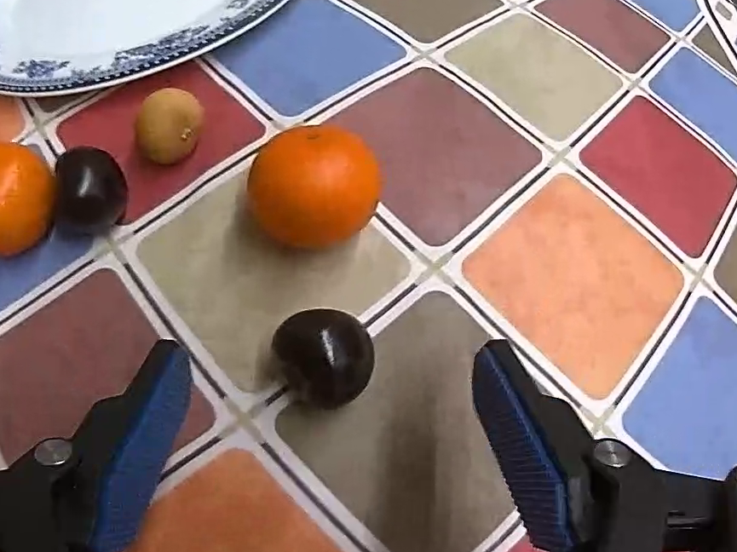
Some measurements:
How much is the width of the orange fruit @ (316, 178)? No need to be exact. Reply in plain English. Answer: The width across the orange fruit @ (316, 178) works out to 4 centimetres.
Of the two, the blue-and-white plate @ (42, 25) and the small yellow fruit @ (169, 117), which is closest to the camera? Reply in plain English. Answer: The blue-and-white plate @ (42, 25) and the small yellow fruit @ (169, 117) differ in depth, and the closer of them is the small yellow fruit.
